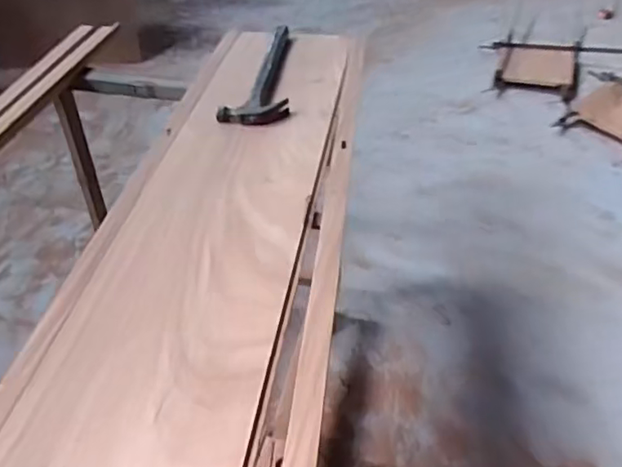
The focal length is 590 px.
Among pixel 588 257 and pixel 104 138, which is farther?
pixel 104 138

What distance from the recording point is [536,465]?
1.389m

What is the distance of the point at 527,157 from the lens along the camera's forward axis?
2.236m

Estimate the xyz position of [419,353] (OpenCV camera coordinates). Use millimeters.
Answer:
(294, 325, 1608)

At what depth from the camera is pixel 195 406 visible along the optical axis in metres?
0.678

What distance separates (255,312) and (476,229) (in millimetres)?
1382

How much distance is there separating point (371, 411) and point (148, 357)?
88.4cm

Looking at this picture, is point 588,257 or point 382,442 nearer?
point 382,442

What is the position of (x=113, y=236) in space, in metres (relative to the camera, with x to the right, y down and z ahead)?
(-0.304, 0.004, 0.908)

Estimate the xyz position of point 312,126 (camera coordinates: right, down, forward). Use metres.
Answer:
(0.002, -0.197, 1.095)

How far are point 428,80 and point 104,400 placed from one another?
222.9 cm

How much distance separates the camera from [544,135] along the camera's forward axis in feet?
7.612

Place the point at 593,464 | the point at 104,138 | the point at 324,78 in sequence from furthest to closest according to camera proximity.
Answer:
the point at 104,138 → the point at 593,464 → the point at 324,78

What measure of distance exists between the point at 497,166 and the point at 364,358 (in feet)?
3.314

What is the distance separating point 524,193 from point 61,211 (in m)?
1.664

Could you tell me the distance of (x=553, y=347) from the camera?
5.125 ft

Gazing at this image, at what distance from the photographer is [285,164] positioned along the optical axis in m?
1.015

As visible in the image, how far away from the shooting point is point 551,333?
63.15 inches

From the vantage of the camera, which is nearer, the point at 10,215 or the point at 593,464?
the point at 593,464

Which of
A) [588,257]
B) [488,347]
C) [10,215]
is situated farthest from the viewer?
[10,215]

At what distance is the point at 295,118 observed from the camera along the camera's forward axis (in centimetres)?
112.2

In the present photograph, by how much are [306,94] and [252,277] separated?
0.509 metres

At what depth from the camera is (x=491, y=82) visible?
2558 millimetres
